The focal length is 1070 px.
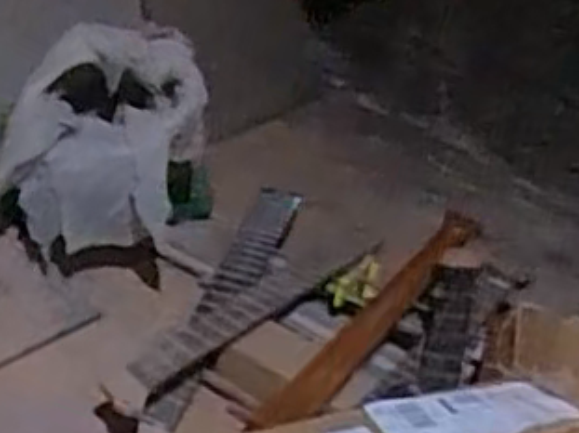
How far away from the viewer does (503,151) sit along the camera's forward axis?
1.958 meters

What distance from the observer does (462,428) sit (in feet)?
2.787

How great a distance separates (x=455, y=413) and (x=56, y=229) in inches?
29.59

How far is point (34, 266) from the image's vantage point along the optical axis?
148.8cm

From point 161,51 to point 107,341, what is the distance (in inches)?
15.92

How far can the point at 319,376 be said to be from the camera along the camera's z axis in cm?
134.8

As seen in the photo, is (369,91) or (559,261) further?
(369,91)

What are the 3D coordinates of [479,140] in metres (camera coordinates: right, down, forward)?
(0.337, -0.137, 1.969)

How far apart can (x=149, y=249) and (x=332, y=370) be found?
1.128ft

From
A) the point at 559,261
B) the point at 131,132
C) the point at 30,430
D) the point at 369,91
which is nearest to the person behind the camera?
the point at 30,430

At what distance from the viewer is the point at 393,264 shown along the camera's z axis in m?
1.484

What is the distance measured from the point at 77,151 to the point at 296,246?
0.393 m

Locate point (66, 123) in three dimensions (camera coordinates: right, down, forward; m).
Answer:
(-0.301, -0.126, 1.426)

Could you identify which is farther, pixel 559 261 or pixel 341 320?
pixel 559 261

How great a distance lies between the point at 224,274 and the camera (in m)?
1.596

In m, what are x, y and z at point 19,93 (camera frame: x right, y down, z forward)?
(-0.369, -0.168, 1.439)

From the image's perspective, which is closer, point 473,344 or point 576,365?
point 576,365

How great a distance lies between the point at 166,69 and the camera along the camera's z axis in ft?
4.823

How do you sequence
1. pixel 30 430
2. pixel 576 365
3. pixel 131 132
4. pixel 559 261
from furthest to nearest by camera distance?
pixel 559 261, pixel 131 132, pixel 30 430, pixel 576 365

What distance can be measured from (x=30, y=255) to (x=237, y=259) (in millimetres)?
305

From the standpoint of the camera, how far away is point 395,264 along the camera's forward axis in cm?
147.8

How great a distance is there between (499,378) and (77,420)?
58.0 cm

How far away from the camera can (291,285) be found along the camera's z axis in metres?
1.525
